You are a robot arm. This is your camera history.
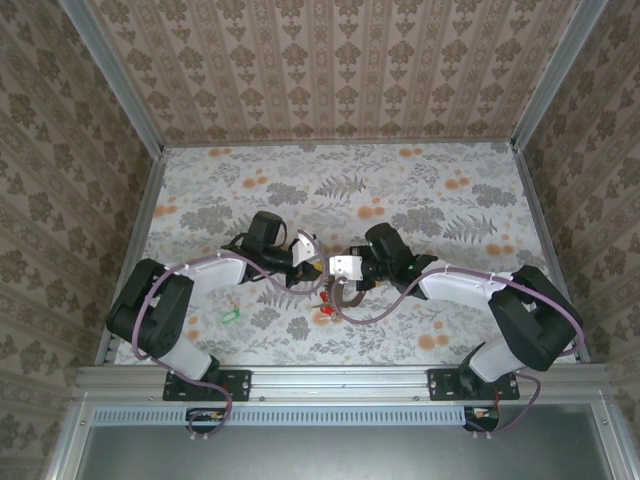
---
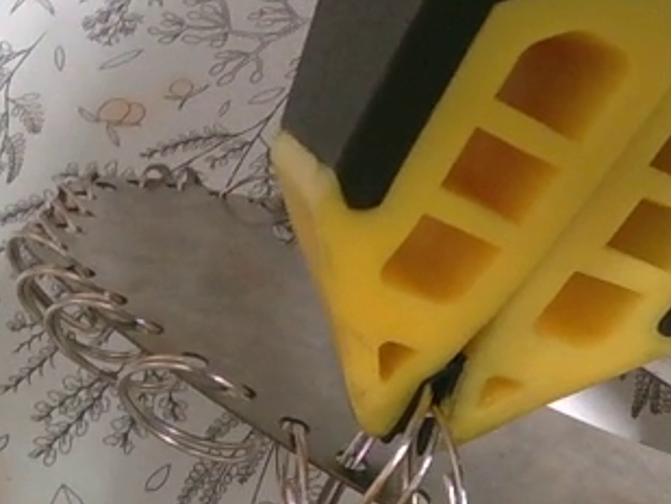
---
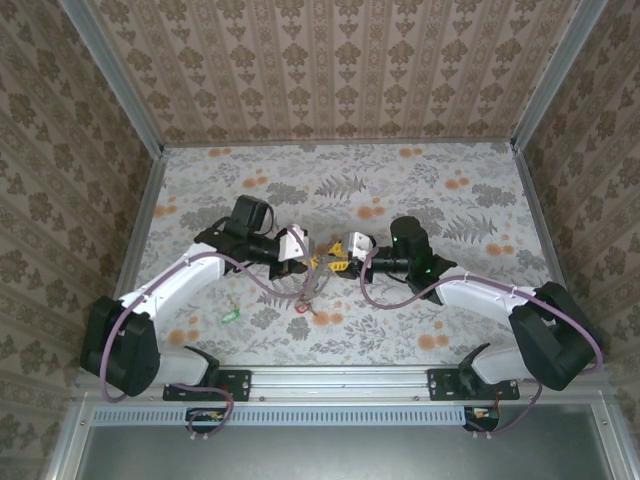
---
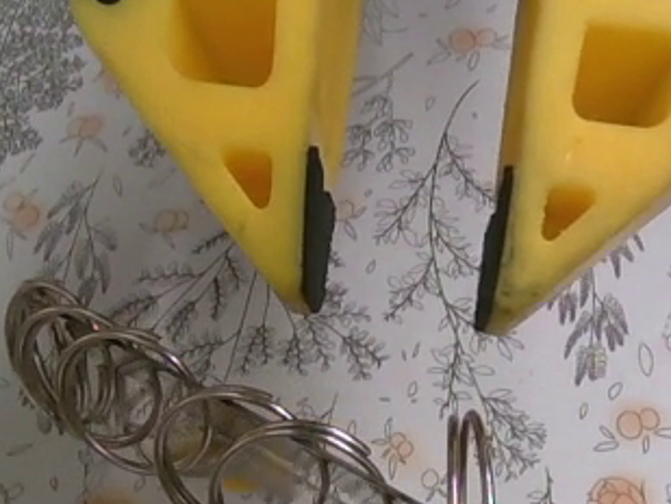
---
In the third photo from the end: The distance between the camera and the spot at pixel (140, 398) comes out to 201 millimetres.
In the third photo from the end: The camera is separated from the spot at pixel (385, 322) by 94 millimetres.
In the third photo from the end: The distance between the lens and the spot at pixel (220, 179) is 239 millimetres.
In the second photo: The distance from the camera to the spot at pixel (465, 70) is 77 millimetres.
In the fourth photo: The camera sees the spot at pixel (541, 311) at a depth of 279 millimetres.
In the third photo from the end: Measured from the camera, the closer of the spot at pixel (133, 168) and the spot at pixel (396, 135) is the spot at pixel (396, 135).
